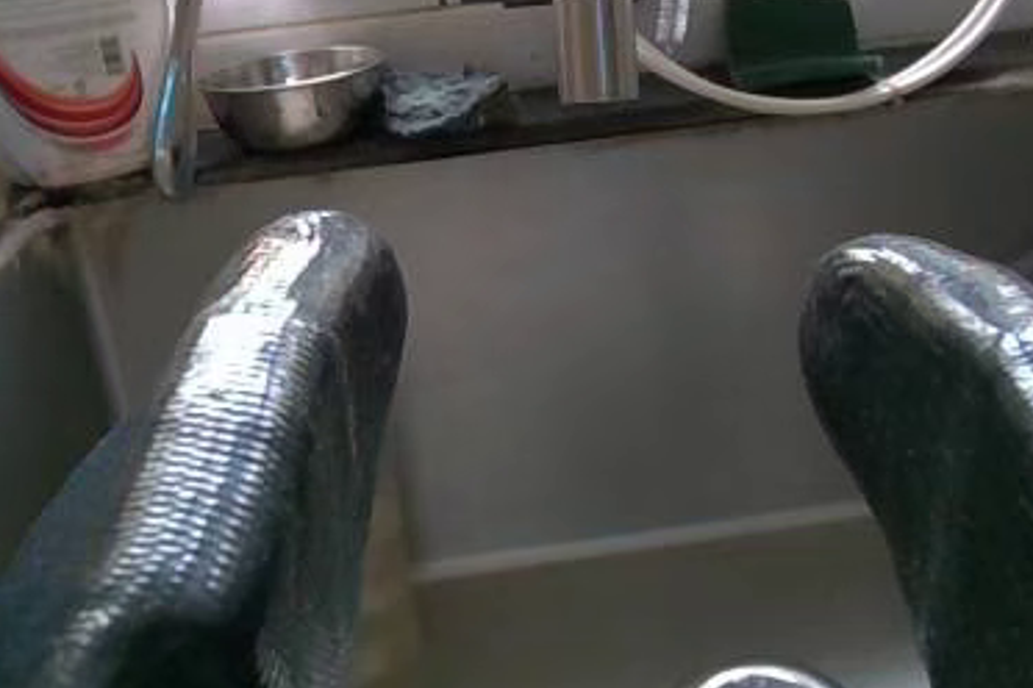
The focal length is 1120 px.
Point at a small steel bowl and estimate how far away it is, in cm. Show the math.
Pixel: (292, 101)
Opposite edges: (215, 116), (378, 83)
Apparent size = √((378 - 215)² + (116 - 83)²) = 166 px
Actual size ≈ 7.4 cm
Depth = focal length · actual size / apparent size = 1120 · 7.4 / 166 = 49.9 cm
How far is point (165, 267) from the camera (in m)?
0.501
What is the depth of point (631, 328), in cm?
53.5
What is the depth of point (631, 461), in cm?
55.8
